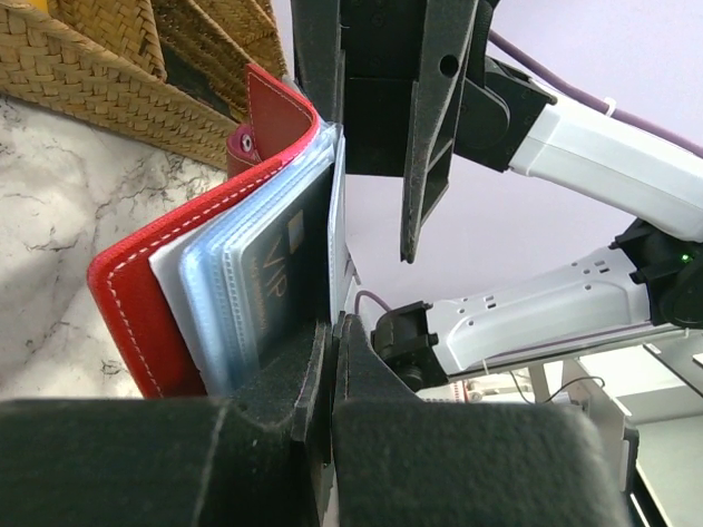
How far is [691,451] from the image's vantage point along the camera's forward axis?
7.636 feet

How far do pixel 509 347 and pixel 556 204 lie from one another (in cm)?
35.3

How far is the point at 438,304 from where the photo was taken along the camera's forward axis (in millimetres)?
462

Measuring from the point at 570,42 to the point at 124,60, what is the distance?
1.863 feet

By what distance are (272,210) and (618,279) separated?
0.38 metres

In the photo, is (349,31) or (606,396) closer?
(349,31)

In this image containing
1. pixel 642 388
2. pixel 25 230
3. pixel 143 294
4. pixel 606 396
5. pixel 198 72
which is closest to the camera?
pixel 143 294

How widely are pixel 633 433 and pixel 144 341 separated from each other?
0.77m

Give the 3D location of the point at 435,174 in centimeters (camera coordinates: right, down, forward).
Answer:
(4.3, -4.6, 22.6)

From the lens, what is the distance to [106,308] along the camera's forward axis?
8.1 centimetres

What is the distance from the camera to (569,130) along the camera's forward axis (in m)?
0.29

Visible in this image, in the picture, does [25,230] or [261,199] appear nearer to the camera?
[261,199]

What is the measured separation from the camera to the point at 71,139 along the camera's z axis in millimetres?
252

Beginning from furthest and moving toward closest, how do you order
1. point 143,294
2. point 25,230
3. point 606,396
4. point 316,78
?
1. point 606,396
2. point 25,230
3. point 316,78
4. point 143,294

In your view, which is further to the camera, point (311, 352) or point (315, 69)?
point (315, 69)

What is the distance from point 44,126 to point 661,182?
403mm

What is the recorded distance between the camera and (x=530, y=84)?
288mm

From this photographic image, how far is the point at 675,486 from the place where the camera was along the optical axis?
2221 mm

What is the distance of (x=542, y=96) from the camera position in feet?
0.92

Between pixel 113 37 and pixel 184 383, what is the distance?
0.24 meters

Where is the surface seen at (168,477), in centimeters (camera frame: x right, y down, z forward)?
(-1.3, 1.5, 3.0)

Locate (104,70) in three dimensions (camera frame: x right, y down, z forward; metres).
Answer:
(-0.122, -0.095, 0.215)

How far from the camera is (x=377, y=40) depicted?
0.20 metres
